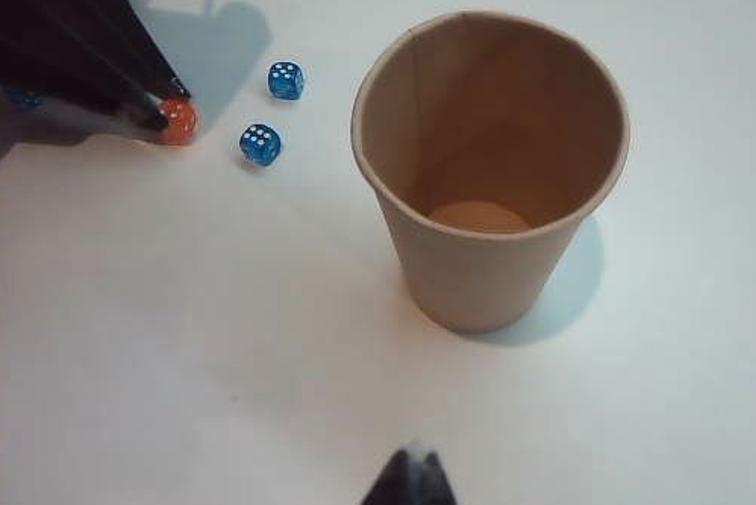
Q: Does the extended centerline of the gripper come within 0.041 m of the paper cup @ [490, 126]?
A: yes
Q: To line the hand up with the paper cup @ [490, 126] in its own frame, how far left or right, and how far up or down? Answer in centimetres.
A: 0.9 cm to the right / 2.6 cm down
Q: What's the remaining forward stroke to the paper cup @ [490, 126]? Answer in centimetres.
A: 15.3 cm
